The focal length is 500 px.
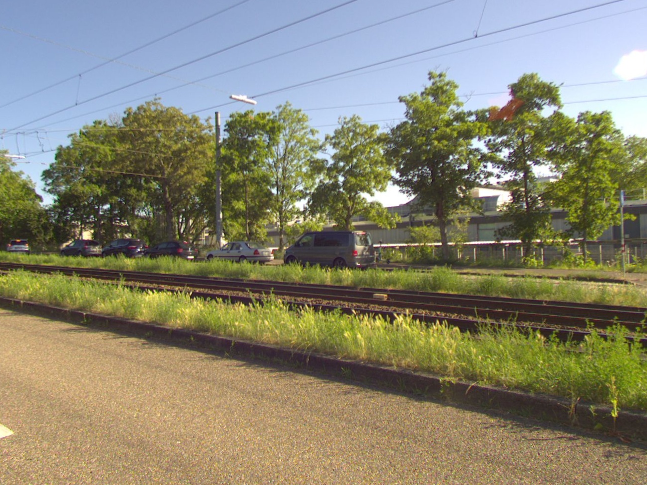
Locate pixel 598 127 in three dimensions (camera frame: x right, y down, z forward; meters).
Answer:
(13.73, -5.65, 26.37)

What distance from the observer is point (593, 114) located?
1054 inches

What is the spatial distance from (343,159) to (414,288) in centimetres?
2147

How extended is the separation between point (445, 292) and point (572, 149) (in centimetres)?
1675

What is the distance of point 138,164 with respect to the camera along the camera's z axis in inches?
1642

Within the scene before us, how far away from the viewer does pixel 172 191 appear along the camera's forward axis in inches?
1671

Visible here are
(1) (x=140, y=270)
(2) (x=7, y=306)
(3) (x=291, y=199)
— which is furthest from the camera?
(3) (x=291, y=199)

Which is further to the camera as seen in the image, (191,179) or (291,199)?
(191,179)

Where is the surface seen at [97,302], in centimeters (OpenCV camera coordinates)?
(-414, 108, 875)

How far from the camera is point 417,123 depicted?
2749 cm

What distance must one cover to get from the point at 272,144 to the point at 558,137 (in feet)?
65.8

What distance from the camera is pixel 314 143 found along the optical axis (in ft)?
131

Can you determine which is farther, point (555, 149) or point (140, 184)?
point (140, 184)

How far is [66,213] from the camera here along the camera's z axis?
177 ft

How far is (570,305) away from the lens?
1116cm

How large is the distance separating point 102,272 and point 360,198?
64.2ft

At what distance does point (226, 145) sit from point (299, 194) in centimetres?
646

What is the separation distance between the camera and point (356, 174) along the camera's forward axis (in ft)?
113

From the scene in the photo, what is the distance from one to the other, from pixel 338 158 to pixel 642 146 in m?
69.1

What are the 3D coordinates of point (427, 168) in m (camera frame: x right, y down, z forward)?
(5.53, -3.90, 27.33)

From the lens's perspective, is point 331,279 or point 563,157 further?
point 563,157

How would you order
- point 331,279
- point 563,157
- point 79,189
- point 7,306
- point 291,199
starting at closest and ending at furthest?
point 7,306 < point 331,279 < point 563,157 < point 291,199 < point 79,189

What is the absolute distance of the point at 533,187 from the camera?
1108 inches
